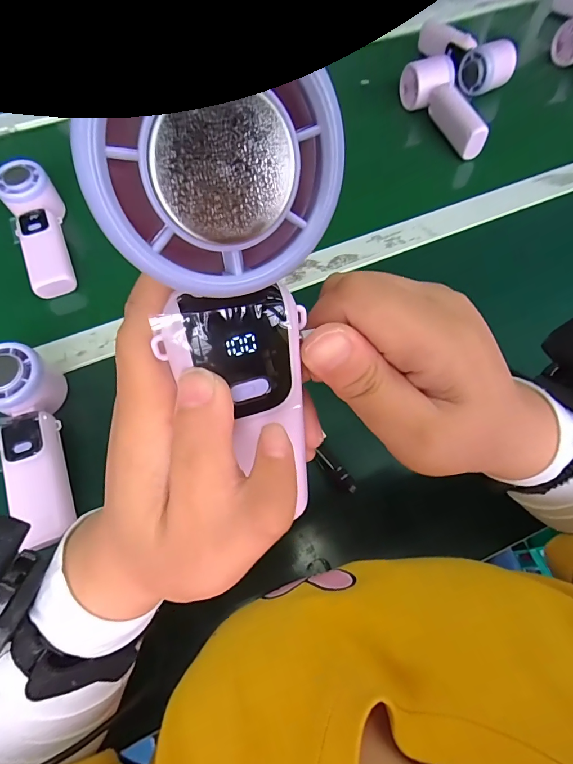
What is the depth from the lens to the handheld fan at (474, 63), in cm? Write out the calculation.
Edge pixels: (417, 45), (515, 70)
Physical size across the line of sight ~ 15.2 cm
Size in the image = sqrt((515 - 417)**2 + (70 - 45)**2) = 101 px
Focal length ~ 400 px
Depth = focal length * physical size / size in the image = 400 * 15.2 / 101 = 60.2 cm
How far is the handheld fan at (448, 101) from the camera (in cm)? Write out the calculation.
Edge pixels: (415, 60), (469, 160)
Physical size across the line of sight ~ 15.3 cm
Size in the image = sqrt((469 - 415)**2 + (160 - 60)**2) = 114 px
Depth = focal length * physical size / size in the image = 400 * 15.3 / 114 = 53.7 cm
